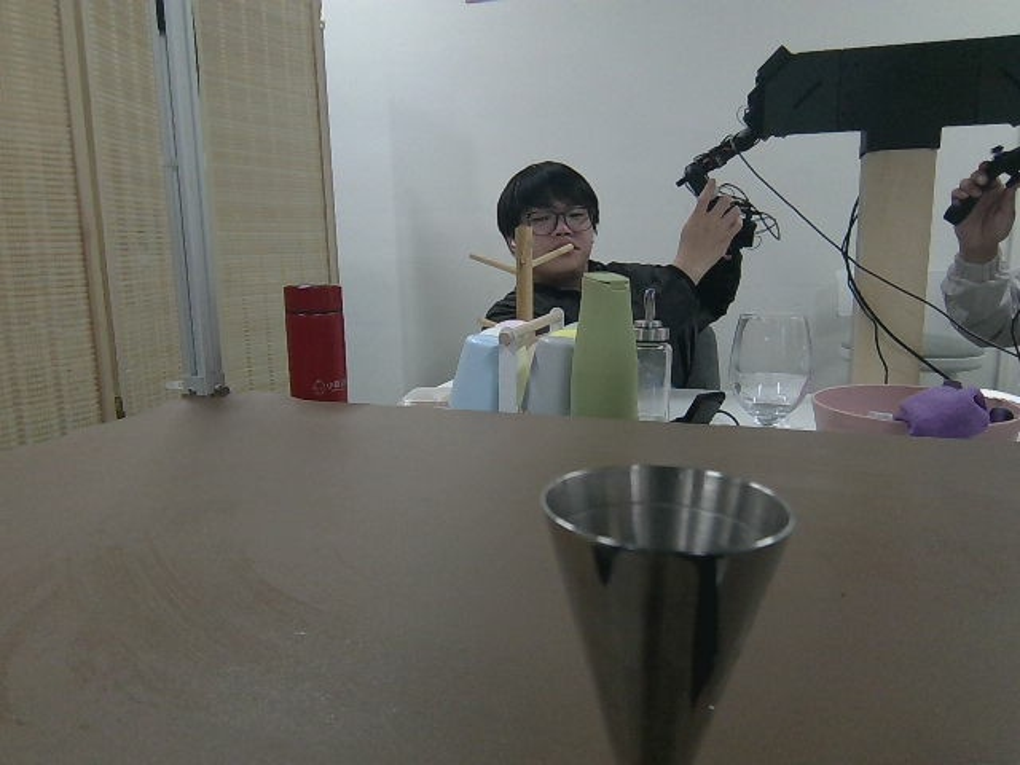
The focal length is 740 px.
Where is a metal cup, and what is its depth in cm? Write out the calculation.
Position in the image: (646, 625)
Edges: (581, 631), (768, 580)
Apparent size = √((768 − 581)² + (631 − 580)²) = 194 px
Physical size ≈ 3.6 cm
Distance = focal length × physical size ÷ apparent size = 740 × 3.6 ÷ 194 = 13.7 cm
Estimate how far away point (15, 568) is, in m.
0.394
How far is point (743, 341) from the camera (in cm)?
71.9
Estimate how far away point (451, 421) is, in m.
0.696
